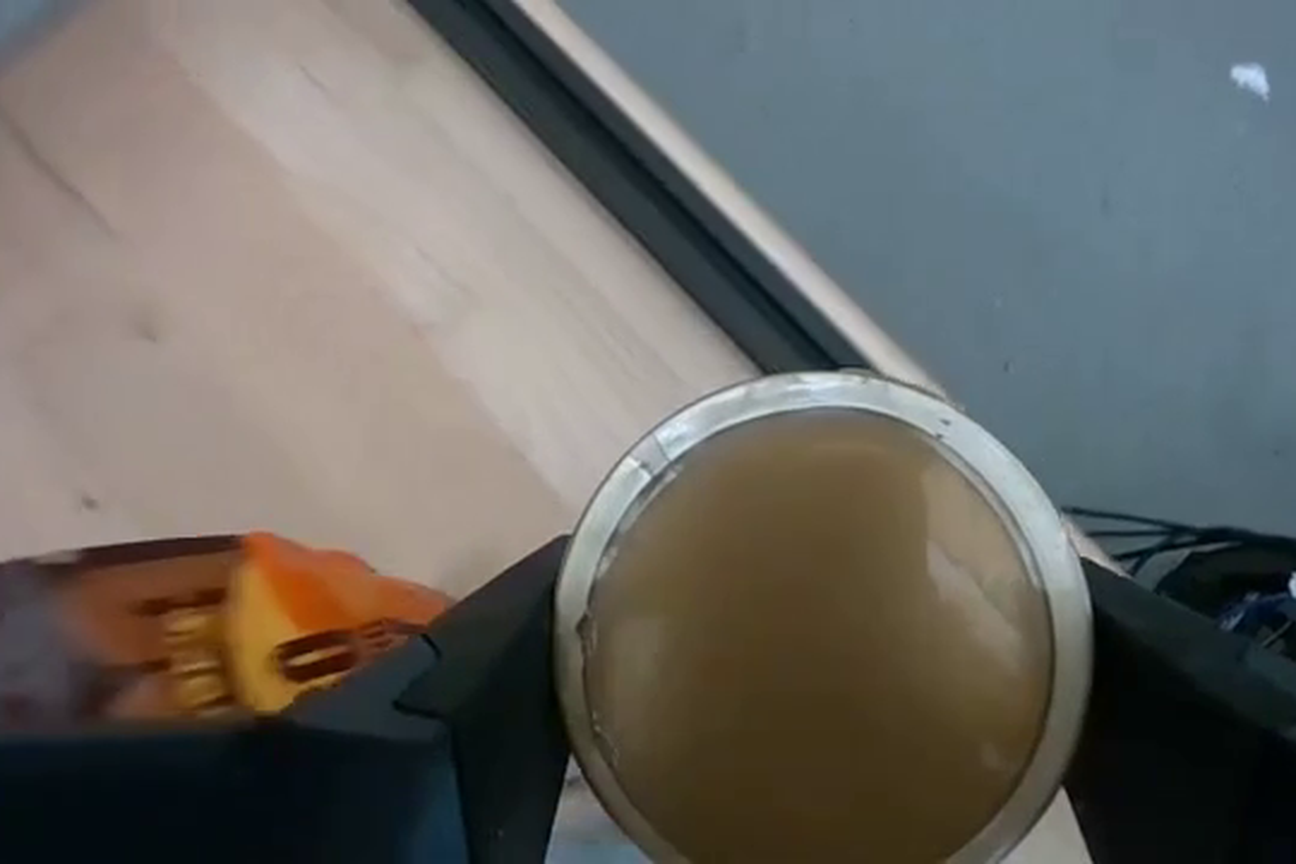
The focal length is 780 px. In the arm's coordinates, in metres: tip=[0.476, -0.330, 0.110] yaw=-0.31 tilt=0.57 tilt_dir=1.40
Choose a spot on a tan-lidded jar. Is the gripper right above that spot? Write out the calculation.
Tan-lidded jar: at (819, 627)
Where the gripper would land: (813, 569)
Error right in the picture ≈ 0.000 m
Error up in the picture ≈ -0.007 m
Picture right, in the arm's axes = (cos(yaw), sin(yaw)) = (cos(-0.31), sin(-0.31)) = (0.952, -0.305)
Picture up, in the arm's axes = (-sin(yaw), cos(yaw)) = (0.305, 0.952)
Move = error right × picture right + error up × picture up = 0.000 × (0.952, -0.305) + (-0.007) × (0.305, 0.952) = (-0.002, -0.007) m
New position = tip + move = (0.476, -0.330) + (-0.002, -0.007) = (0.474, -0.337) m
Distance to move = √((-0.002)² + (-0.007)²) = 0.007 m
Lined up (within 0.02 m)? 0.007 < 0.02, so yes
